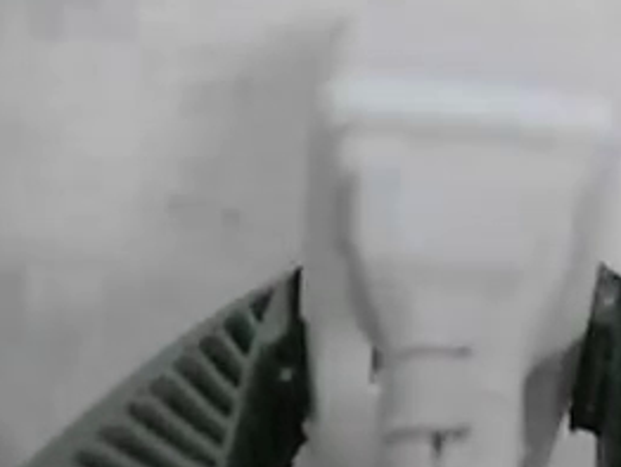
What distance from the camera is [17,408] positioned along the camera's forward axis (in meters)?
0.16

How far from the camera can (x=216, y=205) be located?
0.456 ft

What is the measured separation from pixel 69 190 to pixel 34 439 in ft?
0.14

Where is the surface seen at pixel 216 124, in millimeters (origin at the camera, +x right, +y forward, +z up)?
(-12, 133, 13)

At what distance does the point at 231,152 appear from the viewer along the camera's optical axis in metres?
0.14

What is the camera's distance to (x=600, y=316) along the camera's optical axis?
116mm

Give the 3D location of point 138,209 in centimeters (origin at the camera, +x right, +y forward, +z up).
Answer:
(-2.2, 14.0, 0.3)

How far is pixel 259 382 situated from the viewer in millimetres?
113

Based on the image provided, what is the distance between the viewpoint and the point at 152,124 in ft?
0.44

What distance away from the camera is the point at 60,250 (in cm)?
14.6

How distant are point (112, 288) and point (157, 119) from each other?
0.086 ft

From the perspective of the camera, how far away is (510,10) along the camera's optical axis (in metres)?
0.12

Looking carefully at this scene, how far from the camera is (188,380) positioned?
4.44 inches

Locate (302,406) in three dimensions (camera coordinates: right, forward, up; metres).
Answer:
(-0.001, 0.119, -0.018)
